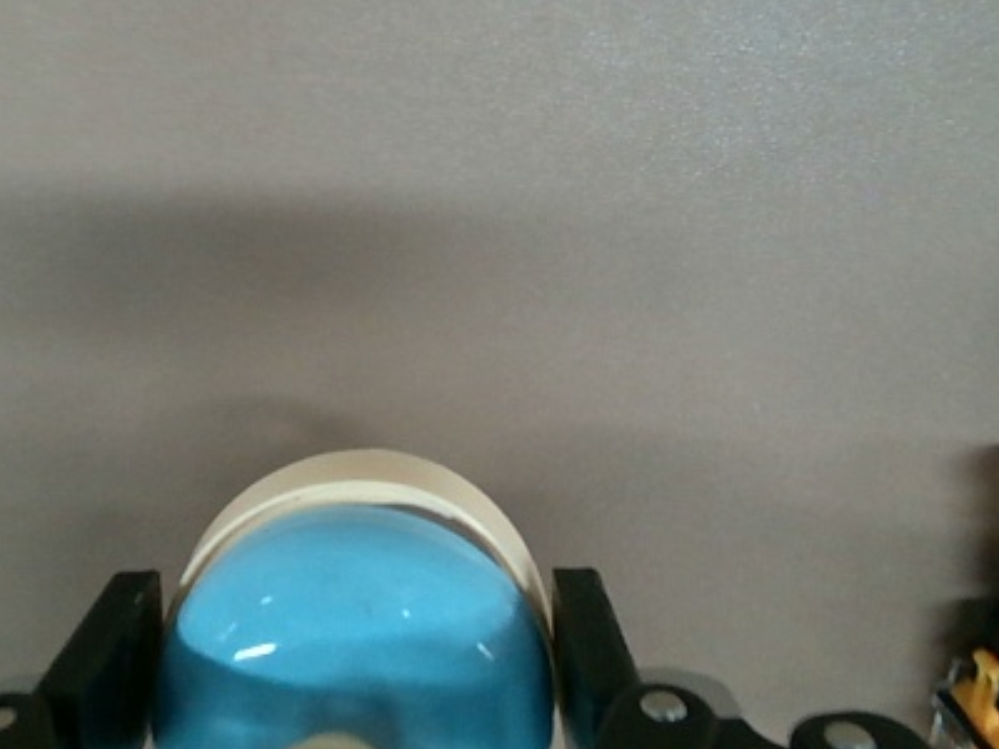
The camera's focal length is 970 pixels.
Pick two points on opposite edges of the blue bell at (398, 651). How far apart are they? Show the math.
True size: about 5.3 cm
Edge pixels: (163, 651), (550, 651)
Size in pixels = 550 - 163 = 387 px
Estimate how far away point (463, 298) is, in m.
0.209
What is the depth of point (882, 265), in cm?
20.3
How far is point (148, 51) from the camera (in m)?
0.207
